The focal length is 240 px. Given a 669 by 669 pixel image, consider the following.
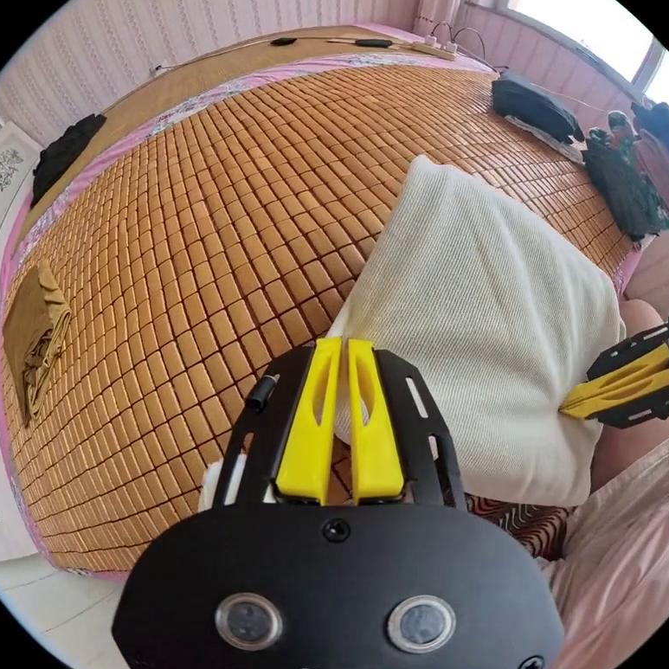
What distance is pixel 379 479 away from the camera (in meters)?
0.06

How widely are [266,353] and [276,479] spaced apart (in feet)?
0.59

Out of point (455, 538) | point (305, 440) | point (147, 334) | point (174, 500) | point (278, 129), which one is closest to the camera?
point (455, 538)

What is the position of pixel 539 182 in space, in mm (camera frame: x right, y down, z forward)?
(376, -288, 297)

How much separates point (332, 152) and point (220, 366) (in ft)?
1.11

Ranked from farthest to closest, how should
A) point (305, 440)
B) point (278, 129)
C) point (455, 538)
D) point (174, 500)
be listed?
point (278, 129) → point (174, 500) → point (305, 440) → point (455, 538)

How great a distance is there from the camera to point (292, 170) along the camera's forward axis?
0.30m

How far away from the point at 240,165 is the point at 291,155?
0.265 feet

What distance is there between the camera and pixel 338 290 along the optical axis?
0.813 feet

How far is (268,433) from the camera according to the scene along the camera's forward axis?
0.241 ft

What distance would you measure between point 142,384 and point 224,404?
113 millimetres

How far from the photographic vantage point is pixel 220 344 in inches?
9.24

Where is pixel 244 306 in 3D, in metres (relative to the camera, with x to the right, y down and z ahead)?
(-0.094, -0.029, 0.244)

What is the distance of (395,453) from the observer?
67 millimetres

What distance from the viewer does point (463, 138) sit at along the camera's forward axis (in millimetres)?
325

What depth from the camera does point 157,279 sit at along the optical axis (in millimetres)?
261

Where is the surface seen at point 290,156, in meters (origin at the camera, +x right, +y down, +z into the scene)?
(-0.071, -0.272, 0.313)

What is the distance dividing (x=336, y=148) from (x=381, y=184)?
0.355ft

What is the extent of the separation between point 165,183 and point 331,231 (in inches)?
12.48

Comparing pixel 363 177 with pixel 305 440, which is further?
pixel 363 177

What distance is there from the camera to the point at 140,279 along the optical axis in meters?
0.27

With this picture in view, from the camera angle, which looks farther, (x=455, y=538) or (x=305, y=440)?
(x=305, y=440)
